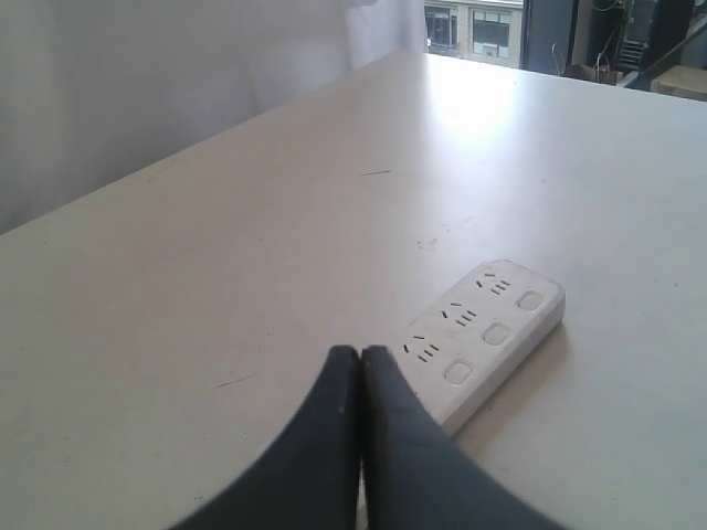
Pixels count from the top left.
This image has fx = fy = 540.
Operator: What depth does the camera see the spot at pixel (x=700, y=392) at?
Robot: Somewhere near 0.340 m.
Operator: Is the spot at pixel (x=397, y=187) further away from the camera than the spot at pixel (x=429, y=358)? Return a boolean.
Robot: true
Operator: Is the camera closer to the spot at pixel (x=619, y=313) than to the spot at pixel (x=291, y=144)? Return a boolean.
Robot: true
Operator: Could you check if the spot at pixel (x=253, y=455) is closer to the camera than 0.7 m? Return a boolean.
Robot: true
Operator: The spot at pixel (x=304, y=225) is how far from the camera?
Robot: I'd say 0.549 m.
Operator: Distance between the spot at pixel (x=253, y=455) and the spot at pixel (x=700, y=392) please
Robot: Looks like 0.281 m.
